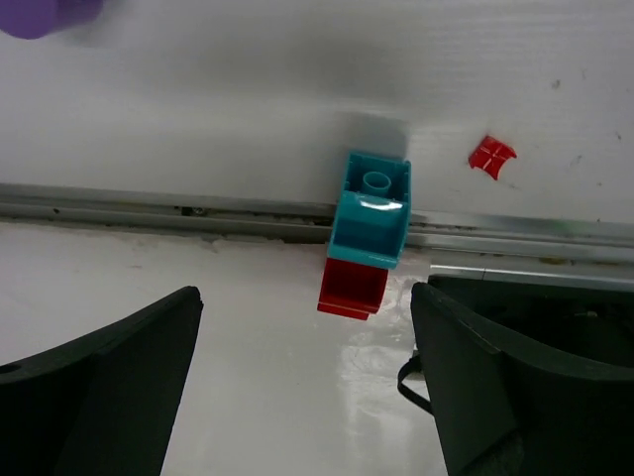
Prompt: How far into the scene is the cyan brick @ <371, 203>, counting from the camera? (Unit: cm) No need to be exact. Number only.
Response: 18

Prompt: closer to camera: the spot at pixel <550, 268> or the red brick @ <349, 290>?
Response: red brick @ <349, 290>

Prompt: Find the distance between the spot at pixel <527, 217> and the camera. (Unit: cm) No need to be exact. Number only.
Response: 23

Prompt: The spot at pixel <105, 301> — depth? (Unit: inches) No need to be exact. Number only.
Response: 13

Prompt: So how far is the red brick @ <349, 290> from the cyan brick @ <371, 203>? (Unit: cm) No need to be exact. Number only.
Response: 5

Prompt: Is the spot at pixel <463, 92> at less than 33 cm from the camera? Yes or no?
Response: Yes

